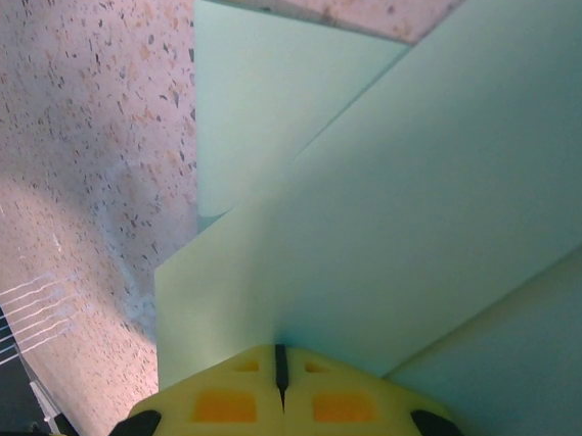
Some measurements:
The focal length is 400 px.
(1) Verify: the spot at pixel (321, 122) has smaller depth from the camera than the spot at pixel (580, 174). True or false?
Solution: false
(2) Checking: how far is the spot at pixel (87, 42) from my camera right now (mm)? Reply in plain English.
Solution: From the viewpoint of this photo, the spot at pixel (87, 42) is 107 mm away.
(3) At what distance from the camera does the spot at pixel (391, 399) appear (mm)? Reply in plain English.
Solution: The spot at pixel (391, 399) is at a depth of 65 mm.
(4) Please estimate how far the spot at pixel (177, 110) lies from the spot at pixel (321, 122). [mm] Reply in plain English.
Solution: Straight-line distance, the spot at pixel (177, 110) to the spot at pixel (321, 122): 41 mm.
